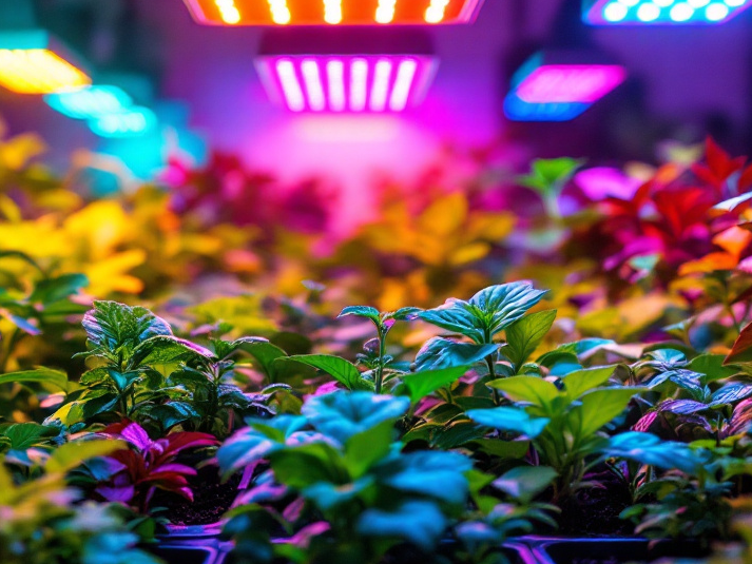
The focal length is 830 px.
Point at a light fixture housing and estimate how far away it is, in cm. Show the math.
Pixel: (347, 70)
Endpoints: (256, 69), (437, 70)
Size in pixels = sqrt((437 - 256)**2 + (70 - 69)**2) = 181 px
Actual size ~ 24.6 cm
Depth = focal length * actual size / size in pixels = 830 * 24.6 / 181 = 112.8 cm
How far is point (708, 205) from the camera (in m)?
1.04
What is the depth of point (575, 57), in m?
1.09
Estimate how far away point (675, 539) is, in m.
0.62
